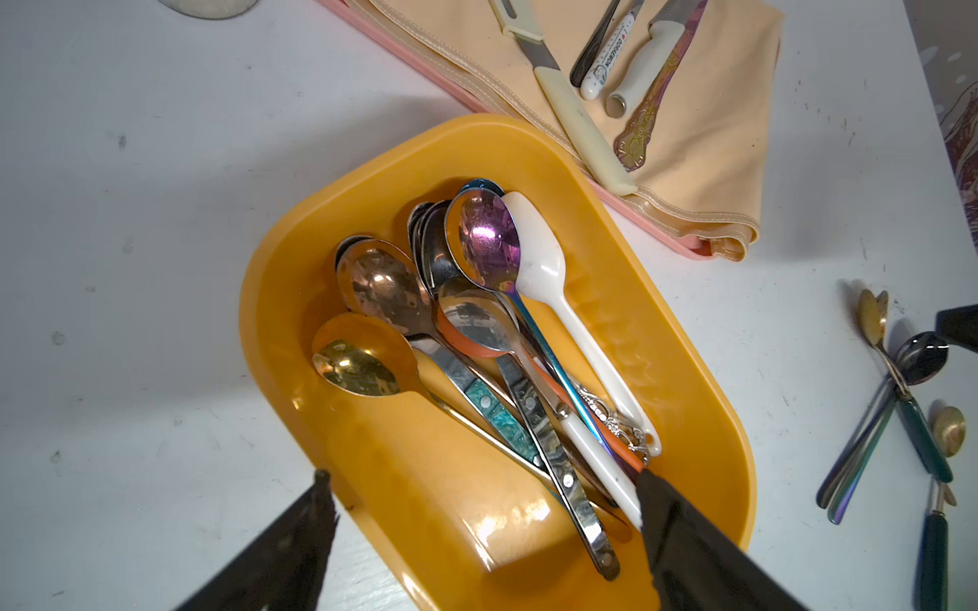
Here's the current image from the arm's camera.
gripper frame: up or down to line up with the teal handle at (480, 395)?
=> You'd move down.
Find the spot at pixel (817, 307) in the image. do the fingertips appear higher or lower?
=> The fingertips are lower in the image.
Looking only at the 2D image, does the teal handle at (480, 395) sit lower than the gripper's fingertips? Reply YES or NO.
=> NO.
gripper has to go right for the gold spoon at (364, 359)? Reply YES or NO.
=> NO
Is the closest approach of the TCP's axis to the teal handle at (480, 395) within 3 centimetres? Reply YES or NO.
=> NO
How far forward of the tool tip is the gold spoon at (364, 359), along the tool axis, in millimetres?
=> 71 millimetres from the fingertips.
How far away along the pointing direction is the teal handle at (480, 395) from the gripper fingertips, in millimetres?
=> Estimated 89 millimetres.
